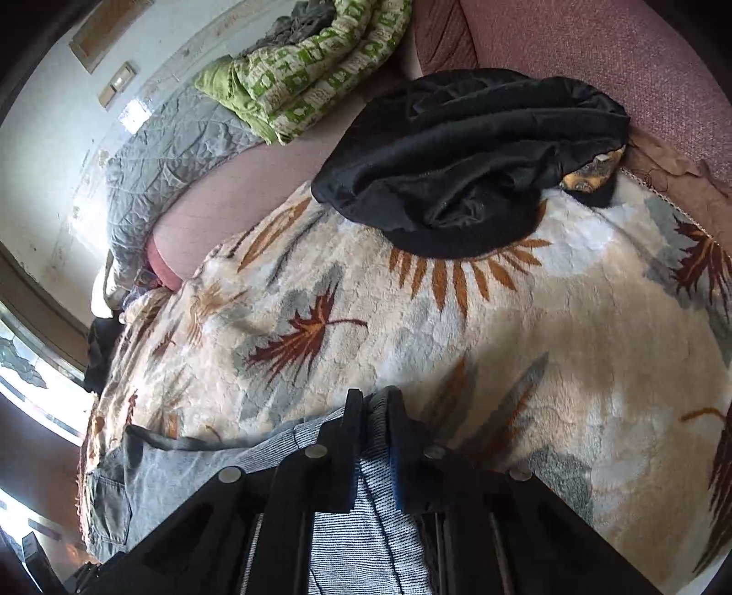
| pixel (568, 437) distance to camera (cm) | 10.2 |
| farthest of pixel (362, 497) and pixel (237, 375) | pixel (237, 375) |
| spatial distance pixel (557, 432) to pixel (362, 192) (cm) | 28.2 |
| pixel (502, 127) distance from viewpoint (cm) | 19.2 |
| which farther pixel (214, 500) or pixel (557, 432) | pixel (557, 432) |
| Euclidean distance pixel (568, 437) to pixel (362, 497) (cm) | 10.6 |
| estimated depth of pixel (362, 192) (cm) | 28.4 |
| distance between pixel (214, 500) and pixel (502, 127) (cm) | 31.2 |
